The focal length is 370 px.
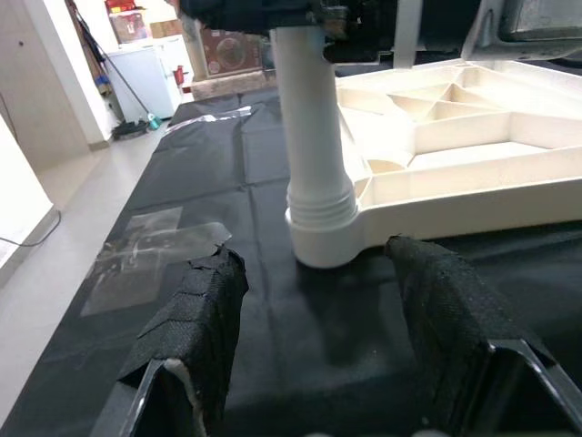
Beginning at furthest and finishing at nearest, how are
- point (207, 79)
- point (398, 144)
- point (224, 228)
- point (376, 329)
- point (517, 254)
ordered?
1. point (207, 79)
2. point (398, 144)
3. point (224, 228)
4. point (517, 254)
5. point (376, 329)

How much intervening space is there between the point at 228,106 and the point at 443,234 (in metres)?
0.63

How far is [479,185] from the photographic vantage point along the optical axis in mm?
291

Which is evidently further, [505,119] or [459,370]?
[505,119]

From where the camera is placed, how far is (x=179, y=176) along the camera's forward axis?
0.48 meters

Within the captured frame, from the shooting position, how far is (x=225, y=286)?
0.277 ft

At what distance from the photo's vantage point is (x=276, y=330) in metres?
0.23

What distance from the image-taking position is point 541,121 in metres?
0.36

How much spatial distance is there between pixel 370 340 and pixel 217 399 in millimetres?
149

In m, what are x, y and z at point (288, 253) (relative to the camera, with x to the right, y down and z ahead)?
(-0.006, 0.028, 0.296)

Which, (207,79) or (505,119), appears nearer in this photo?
(505,119)

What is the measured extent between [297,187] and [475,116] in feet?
0.82

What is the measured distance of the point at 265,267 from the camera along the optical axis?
285mm

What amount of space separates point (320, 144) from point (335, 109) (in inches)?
0.87

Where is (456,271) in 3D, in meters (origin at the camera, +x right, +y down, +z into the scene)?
(0.033, 0.011, 0.076)

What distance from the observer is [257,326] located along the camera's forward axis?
233 mm

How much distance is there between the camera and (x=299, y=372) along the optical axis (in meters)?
0.20

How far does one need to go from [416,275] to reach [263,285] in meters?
0.19

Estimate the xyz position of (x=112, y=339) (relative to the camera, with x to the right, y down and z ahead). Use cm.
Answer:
(-12.2, 7.9, 24.1)

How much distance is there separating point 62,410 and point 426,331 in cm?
21.4

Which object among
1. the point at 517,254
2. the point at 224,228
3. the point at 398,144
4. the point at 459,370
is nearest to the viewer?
the point at 459,370

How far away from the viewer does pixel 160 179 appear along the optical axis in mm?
482

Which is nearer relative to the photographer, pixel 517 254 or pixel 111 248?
pixel 517 254
